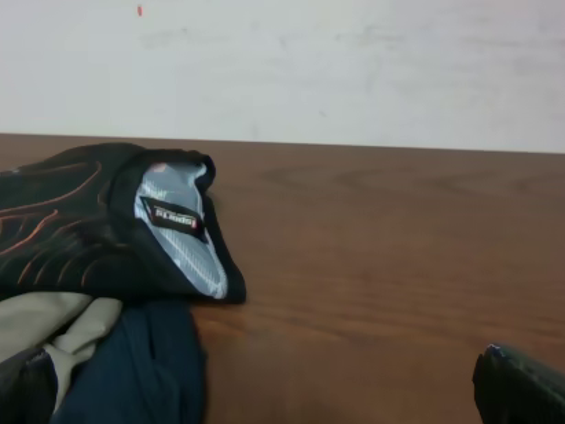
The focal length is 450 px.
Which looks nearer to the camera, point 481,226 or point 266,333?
point 266,333

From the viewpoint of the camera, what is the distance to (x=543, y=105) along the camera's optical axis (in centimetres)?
58.1

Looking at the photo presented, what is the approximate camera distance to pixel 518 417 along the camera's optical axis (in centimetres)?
8.3

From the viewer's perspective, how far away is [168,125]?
0.61 m

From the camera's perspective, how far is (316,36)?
0.55 meters

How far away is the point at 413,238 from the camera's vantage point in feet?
1.41

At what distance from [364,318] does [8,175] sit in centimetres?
28.7

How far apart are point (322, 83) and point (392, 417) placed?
0.42 meters

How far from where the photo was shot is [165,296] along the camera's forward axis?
0.30 meters

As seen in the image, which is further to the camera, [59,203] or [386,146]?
[386,146]

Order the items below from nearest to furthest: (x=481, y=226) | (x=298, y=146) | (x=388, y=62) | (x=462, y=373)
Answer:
(x=462, y=373), (x=481, y=226), (x=388, y=62), (x=298, y=146)

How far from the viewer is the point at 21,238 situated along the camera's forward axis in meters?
0.25

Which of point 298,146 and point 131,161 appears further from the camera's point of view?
point 298,146

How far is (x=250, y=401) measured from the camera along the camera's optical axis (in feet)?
0.90

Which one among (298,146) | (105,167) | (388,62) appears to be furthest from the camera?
(298,146)

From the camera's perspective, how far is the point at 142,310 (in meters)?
0.28

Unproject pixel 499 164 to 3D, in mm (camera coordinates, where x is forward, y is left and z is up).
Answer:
(577, -277, 61)

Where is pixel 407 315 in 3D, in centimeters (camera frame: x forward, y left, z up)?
(34.2, -9.5, -7.9)

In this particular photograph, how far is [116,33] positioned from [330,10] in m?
0.27

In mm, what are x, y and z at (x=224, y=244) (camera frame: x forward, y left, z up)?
(374, 49, -27)

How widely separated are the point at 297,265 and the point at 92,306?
7.11 inches

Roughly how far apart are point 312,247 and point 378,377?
0.479 feet

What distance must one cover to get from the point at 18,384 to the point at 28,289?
7.18 inches
